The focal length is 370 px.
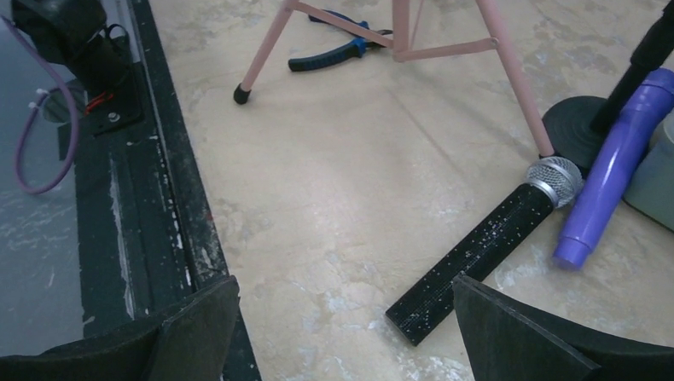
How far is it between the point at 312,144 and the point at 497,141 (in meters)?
0.219

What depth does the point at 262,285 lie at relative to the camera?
37.6 cm

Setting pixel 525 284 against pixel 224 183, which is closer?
pixel 525 284

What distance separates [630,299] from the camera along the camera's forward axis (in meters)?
0.316

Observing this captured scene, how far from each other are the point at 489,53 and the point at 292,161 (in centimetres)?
30.3

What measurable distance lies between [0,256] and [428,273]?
478 millimetres

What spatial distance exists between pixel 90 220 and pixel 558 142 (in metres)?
0.538

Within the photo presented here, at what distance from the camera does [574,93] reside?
44.0 centimetres

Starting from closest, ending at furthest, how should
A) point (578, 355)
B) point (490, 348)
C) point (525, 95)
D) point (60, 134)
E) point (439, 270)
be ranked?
point (578, 355) → point (490, 348) → point (439, 270) → point (525, 95) → point (60, 134)

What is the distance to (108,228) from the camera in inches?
16.95

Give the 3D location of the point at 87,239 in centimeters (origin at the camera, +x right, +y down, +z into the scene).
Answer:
(-28.3, 5.5, 42.7)

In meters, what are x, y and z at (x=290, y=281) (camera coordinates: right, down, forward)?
(-0.046, 0.092, 0.374)

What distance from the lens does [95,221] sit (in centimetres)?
43.9

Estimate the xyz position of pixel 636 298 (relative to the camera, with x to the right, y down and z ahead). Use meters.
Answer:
(0.268, 0.097, 0.316)

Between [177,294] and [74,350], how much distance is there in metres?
0.334

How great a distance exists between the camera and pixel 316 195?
1.380 ft

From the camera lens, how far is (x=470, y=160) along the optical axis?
1.358ft

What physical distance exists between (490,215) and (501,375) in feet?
0.877

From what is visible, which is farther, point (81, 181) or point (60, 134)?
point (60, 134)

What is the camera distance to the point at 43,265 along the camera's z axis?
41.7 centimetres

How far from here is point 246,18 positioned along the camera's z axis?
61.2cm

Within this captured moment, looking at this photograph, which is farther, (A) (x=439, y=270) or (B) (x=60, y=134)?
(B) (x=60, y=134)

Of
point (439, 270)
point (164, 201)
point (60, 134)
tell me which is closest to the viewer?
point (439, 270)
